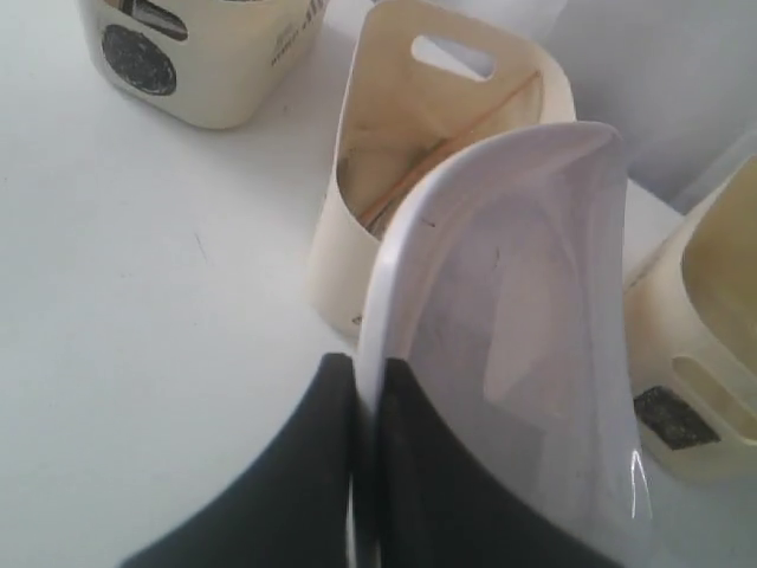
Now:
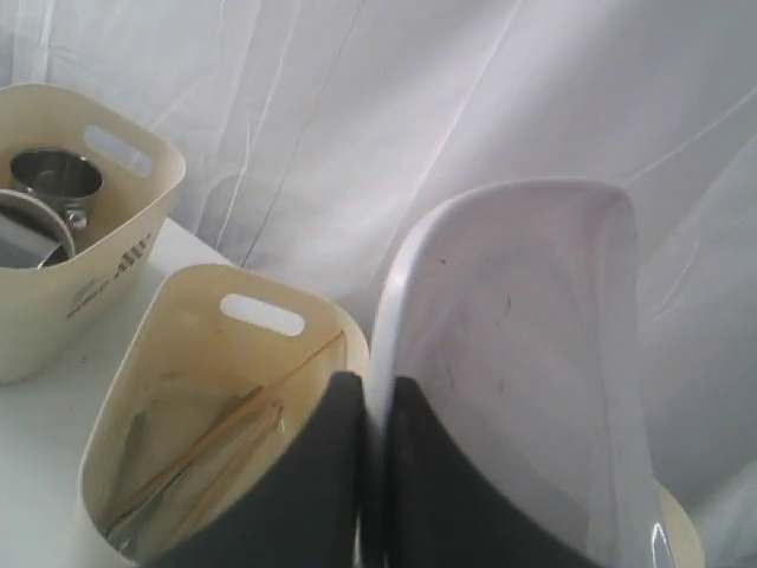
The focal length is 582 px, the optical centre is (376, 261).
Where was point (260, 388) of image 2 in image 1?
[445, 140]
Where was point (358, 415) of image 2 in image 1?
on the gripper
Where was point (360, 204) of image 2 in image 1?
out of view
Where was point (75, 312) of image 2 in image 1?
[275, 61]
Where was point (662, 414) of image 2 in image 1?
out of view
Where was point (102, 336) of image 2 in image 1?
[294, 93]
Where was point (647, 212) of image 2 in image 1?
out of view
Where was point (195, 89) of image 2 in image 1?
out of view
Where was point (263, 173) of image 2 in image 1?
out of view
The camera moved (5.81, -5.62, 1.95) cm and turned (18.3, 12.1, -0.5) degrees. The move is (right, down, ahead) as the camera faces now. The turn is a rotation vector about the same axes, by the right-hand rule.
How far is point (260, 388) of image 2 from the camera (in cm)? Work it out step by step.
Match in image 1: (445, 140)
Lens distortion: small
Without the rotation = (445, 140) rotated by (-18.3, -12.1, 0.5) degrees = (321, 329)
Disparity in x = 321 - 260 = 61 px
Pixels from centre = 321 - 376 = -55 px
Depth = (focal length × move right - pixels from centre × move ahead) / disparity = (582 × 5.81 - (-55) × 1.95) / 61 = (3381.42 - (-107.25)) / 61 = 3488.67 / 61 = 57.2 cm
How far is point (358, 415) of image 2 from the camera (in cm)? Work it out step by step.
Match in image 1: it moves with the camera, so can't triangulate
Estimated depth ≈ 9.8 cm
